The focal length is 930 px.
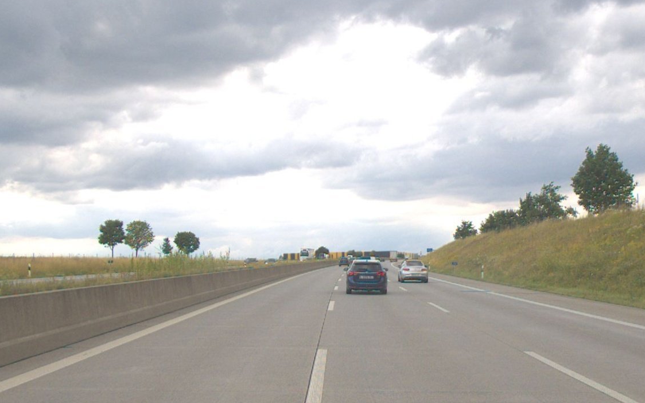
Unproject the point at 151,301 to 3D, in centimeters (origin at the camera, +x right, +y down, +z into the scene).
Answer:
(-428, 241, 2343)

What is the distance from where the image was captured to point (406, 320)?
74.0 feet

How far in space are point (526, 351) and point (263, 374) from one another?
17.0 feet

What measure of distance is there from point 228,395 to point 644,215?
172 feet

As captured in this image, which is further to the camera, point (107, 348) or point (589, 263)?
point (589, 263)

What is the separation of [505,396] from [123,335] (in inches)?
399

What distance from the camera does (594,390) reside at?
34.6 ft

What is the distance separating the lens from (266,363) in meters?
13.4

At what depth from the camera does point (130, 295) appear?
21.4 m

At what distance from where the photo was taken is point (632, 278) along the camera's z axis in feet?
145

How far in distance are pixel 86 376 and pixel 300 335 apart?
22.9 ft

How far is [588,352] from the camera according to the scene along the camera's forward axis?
15.0m

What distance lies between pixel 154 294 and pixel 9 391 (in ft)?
43.8

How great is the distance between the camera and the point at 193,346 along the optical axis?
15896 mm

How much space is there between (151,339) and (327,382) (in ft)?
21.6

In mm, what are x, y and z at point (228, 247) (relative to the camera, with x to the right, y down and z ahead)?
(-4181, 1992, 41633)

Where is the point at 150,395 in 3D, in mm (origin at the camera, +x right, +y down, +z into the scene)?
(-1901, 2040, 10248)

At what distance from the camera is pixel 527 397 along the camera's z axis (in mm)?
9999

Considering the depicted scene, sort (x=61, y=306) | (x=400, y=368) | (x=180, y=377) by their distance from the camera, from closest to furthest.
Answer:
(x=180, y=377) < (x=400, y=368) < (x=61, y=306)

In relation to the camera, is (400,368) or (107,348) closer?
(400,368)

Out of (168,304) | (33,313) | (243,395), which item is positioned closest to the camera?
(243,395)

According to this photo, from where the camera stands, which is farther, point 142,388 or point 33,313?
point 33,313

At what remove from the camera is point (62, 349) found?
15.3 m
